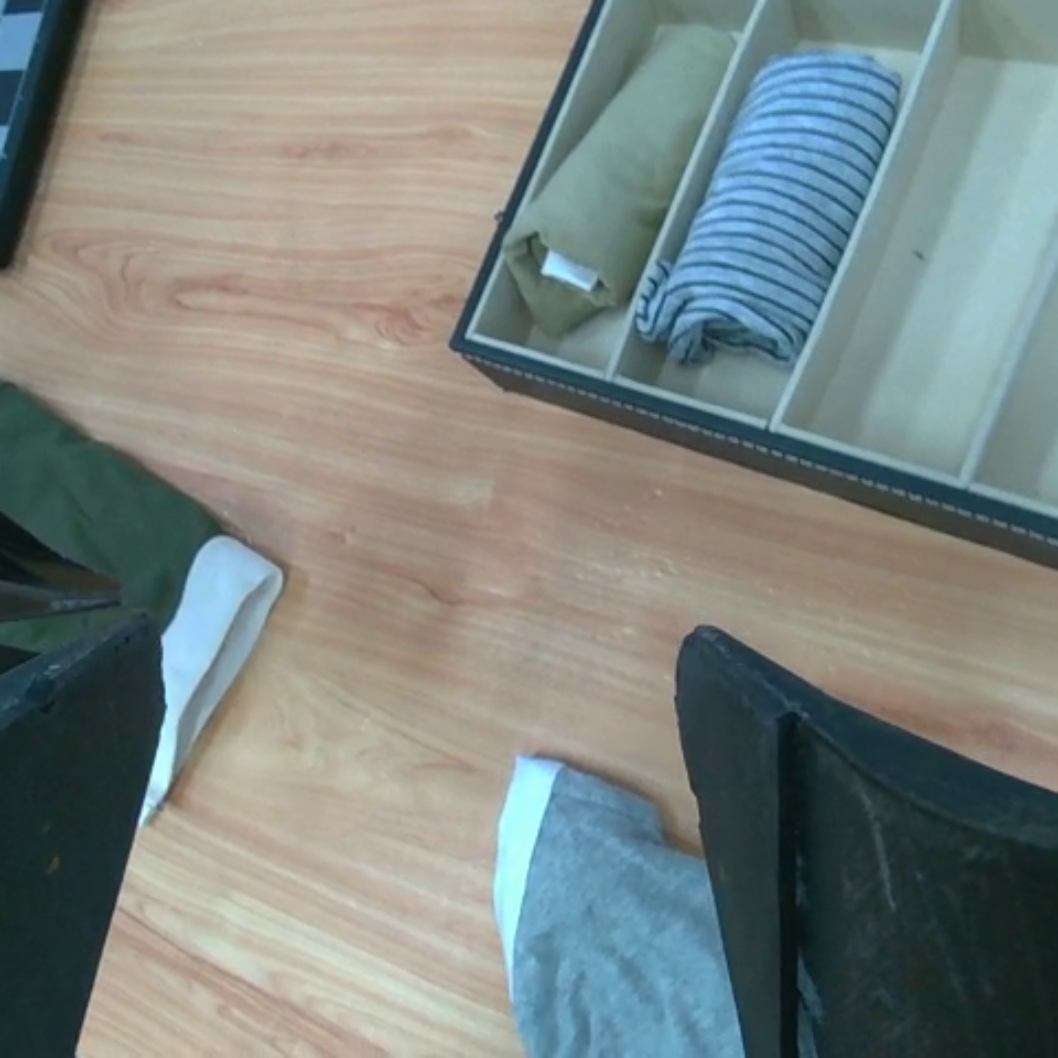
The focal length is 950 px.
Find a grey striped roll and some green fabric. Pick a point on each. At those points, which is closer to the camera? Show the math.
Grey striped roll: pixel (735, 296), depth ≈ 29.9 cm
Green fabric: pixel (591, 219), depth ≈ 33.3 cm
Compare the depths: 29.9 < 33.3
Closer: grey striped roll
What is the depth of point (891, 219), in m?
0.33
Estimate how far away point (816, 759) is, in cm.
8.9
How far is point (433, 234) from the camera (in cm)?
42.8
